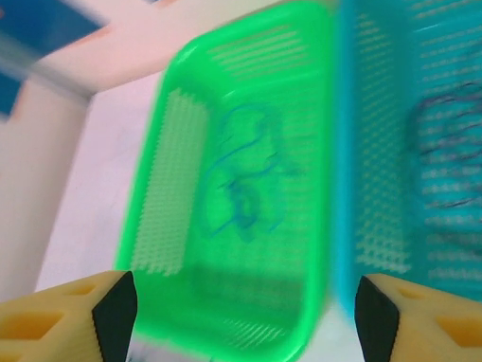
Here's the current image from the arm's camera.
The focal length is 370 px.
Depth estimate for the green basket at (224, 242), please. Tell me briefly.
Relative to the camera, the green basket at (224, 242) sits at a depth of 47.4 cm.

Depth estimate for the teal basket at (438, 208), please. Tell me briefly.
Relative to the camera, the teal basket at (438, 208) sits at a depth of 33.8 cm.

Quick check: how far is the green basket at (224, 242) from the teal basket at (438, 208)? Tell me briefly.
The distance from the green basket at (224, 242) to the teal basket at (438, 208) is 25.0 cm.

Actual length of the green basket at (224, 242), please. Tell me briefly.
In real life, the green basket at (224, 242) is about 37.2 cm long.

